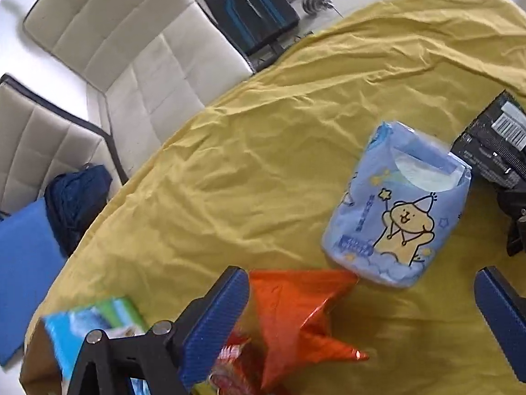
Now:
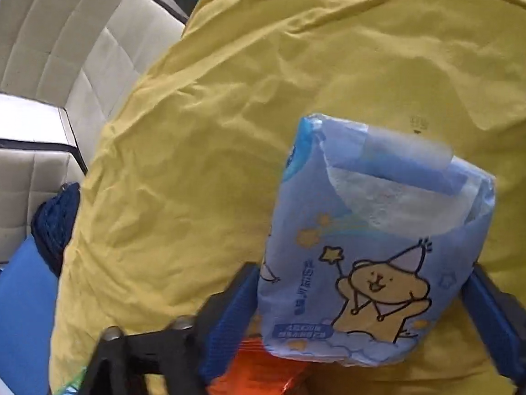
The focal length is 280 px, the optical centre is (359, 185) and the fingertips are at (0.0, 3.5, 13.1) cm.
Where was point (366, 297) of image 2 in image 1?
[397, 227]
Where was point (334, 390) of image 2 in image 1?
[351, 320]
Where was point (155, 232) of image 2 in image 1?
[246, 183]
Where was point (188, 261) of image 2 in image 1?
[270, 206]
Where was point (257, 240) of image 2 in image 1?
[326, 196]
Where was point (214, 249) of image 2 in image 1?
[294, 200]
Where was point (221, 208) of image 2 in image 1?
[306, 173]
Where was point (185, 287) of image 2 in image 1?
[260, 225]
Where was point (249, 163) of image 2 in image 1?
[331, 149]
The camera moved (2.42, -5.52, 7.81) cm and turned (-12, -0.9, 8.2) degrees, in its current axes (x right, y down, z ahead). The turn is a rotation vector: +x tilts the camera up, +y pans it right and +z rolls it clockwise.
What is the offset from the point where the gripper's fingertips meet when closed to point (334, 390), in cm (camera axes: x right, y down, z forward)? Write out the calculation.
In image 1: (351, 320)
Lens distortion: too large to triangulate
Depth ≈ 12.6 cm
Right of the camera ≈ -1.4 cm
Down from the camera ≈ 11.5 cm
Offset = (right, down, depth) - fingertips = (-1.4, 11.5, 12.6) - (0.0, 3.5, 13.1) = (-1.4, 8.0, -0.5) cm
Between the fingers? no
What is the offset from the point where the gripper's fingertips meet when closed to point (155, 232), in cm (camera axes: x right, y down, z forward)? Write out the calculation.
In image 1: (246, 183)
Lens distortion: too large to triangulate
Depth ≈ 11.5 cm
Right of the camera ≈ -10.6 cm
Down from the camera ≈ 2.4 cm
Offset = (right, down, depth) - fingertips = (-10.6, 2.4, 11.5) - (0.0, 3.5, 13.1) = (-10.6, -1.1, -1.6) cm
Between the fingers? no
